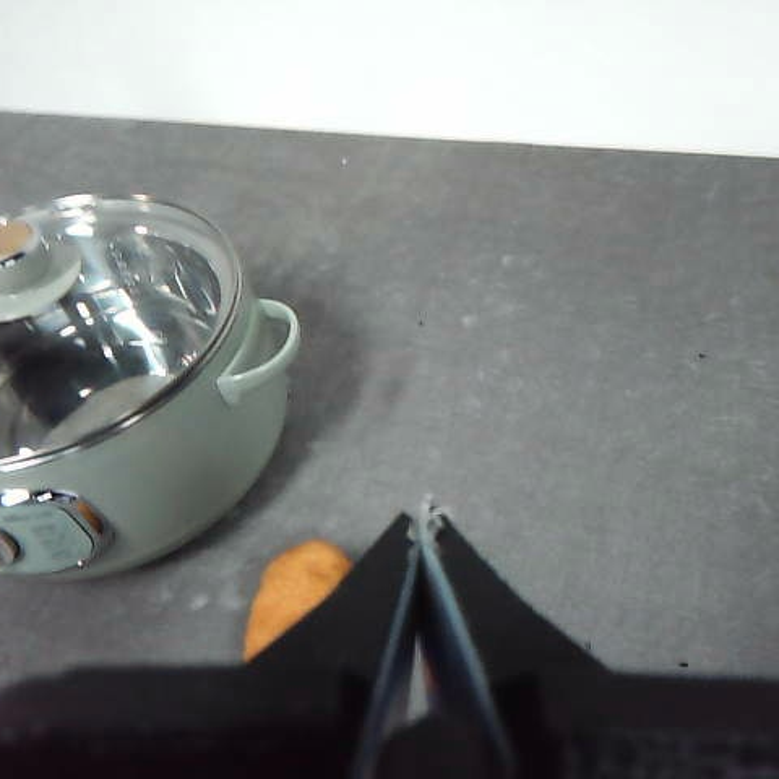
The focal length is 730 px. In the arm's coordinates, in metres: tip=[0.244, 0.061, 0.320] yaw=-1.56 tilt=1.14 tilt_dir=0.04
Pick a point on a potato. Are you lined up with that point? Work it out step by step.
Potato: pixel (294, 594)
Where the gripper would land if lowered straight down: below the picture
Error right in the picture: about -0.087 m
Error up in the picture: about 0.123 m
Picture right, in the arm's axes = (cos(yaw), sin(yaw)) = (cos(-1.56), sin(-1.56)) = (0.011, -1.000)
Picture up, in the arm's axes = (-sin(yaw), cos(yaw)) = (1.000, 0.011)
Move = error right * picture right + error up * picture up = -0.087 * (0.011, -1.000) + 0.123 * (1.000, 0.011) = (0.122, 0.088) m
Target = tip + move = (0.244, 0.061) + (0.122, 0.088) = (0.366, 0.149) m
Length of the move = sqrt(0.122^2 + 0.088^2) = 0.150 m
Lined up (within 0.02 m)? 0.150 >= 0.02, so no
